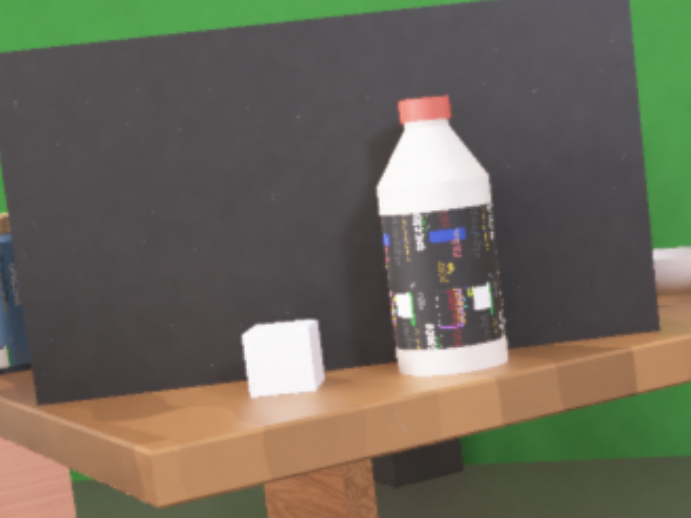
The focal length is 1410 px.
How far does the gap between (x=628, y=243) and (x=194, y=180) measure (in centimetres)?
27.7

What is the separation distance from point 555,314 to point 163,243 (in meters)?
0.25

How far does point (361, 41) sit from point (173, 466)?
31.3 centimetres

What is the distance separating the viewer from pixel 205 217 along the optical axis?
89.3 centimetres

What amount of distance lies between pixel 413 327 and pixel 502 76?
173 mm

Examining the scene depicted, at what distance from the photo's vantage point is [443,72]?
2.904 ft

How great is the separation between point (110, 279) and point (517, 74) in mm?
285

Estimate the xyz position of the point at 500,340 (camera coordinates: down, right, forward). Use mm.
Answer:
(49, 93, 840)

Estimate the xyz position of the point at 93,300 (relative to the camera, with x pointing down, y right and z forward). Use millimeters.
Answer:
(26, -158, 897)

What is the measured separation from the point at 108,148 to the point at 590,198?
0.30 m

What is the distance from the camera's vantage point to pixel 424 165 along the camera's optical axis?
2.705 ft

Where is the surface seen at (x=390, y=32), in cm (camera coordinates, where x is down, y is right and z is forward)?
(-14.1, 2.8, 88.4)

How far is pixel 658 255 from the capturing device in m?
1.15

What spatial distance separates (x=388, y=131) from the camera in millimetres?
888

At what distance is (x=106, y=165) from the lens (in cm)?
89.1

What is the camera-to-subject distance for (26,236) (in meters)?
0.89

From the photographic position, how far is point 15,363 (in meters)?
1.08

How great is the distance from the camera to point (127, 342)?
89.9 cm
